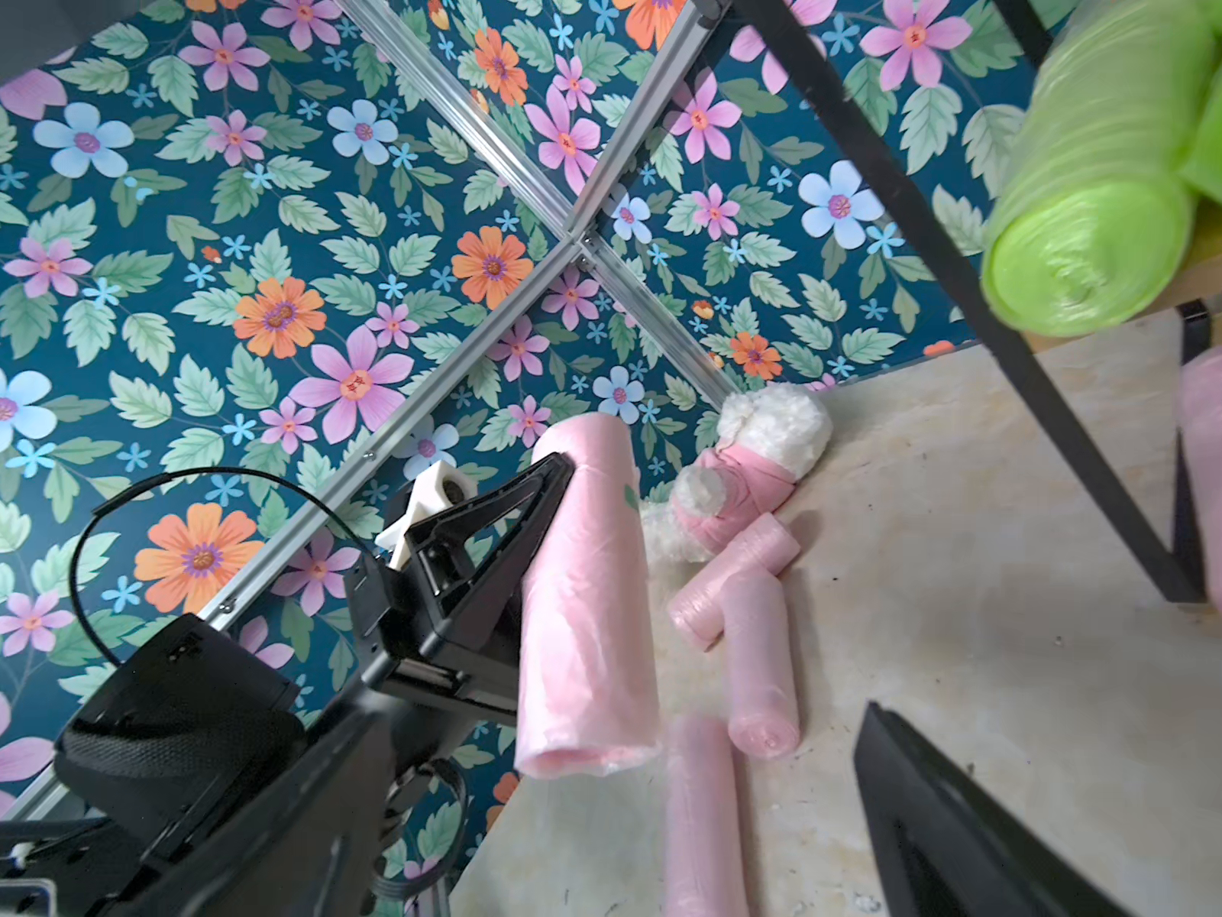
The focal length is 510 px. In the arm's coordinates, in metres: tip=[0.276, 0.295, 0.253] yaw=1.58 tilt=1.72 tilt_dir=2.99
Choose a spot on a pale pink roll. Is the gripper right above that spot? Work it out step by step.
Pale pink roll: pixel (587, 663)
Spot straight below the gripper: below the picture
Error right in the picture ~ -0.027 m
Error up in the picture ~ 0.063 m
Picture right, in the arm's axes = (cos(yaw), sin(yaw)) = (cos(1.58), sin(1.58)) = (-0.009, 1.000)
Picture up, in the arm's axes = (-sin(yaw), cos(yaw)) = (-1.000, -0.009)
Move = error right * picture right + error up * picture up = -0.027 * (-0.009, 1.000) + 0.063 * (-1.000, -0.009) = (-0.063, -0.028) m
Target = tip + move = (0.276, 0.295) + (-0.063, -0.028) = (0.213, 0.267) m
Length of the move = sqrt((-0.063)**2 + (-0.028)**2) = 0.069 m
Lined up (within 0.02 m)? 0.069 >= 0.02, so no
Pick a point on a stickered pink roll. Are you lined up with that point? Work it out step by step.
Stickered pink roll: pixel (704, 845)
Spot straight below the gripper: below the picture
Error right in the picture ~ -0.119 m
Error up in the picture ~ 0.167 m
Picture right, in the arm's axes = (cos(yaw), sin(yaw)) = (cos(1.58), sin(1.58)) = (-0.009, 1.000)
Picture up, in the arm's axes = (-sin(yaw), cos(yaw)) = (-1.000, -0.009)
Move = error right * picture right + error up * picture up = -0.119 * (-0.009, 1.000) + 0.167 * (-1.000, -0.009) = (-0.166, -0.121) m
Target = tip + move = (0.276, 0.295) + (-0.166, -0.121) = (0.110, 0.174) m
Length of the move = sqrt((-0.166)**2 + (-0.121)**2) = 0.205 m
Lined up (within 0.02 m)? 0.205 >= 0.02, so no
